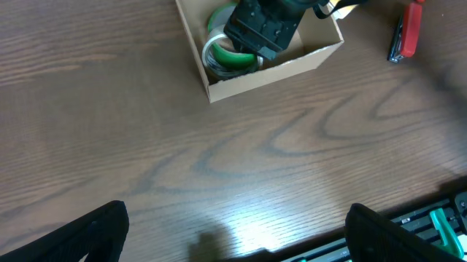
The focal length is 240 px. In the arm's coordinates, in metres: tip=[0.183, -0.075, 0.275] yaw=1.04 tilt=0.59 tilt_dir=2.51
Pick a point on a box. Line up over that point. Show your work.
Box: at (317, 40)
Where the gripper would land: (222, 176)
Gap right in the image: about 0.144 m
Gap up in the image: about 0.212 m
Image right, in the arm's axes = (cos(yaw), sin(yaw)) = (cos(1.04), sin(1.04)) = (0.506, 0.862)
Image up, in the arm's axes = (-sin(yaw), cos(yaw)) = (-0.862, 0.506)
Move = gap right * image right + gap up * image up = 0.144 * (0.506, 0.862) + 0.212 * (-0.862, 0.506) = (-0.110, 0.231) m
New position = tip + move = (0.183, -0.075) + (-0.110, 0.231) = (0.073, 0.156) m
Distance to move = sqrt((-0.110)^2 + 0.231^2) = 0.256 m
Lined up before moving (within 0.02 m)? 0.256 >= 0.02, so no
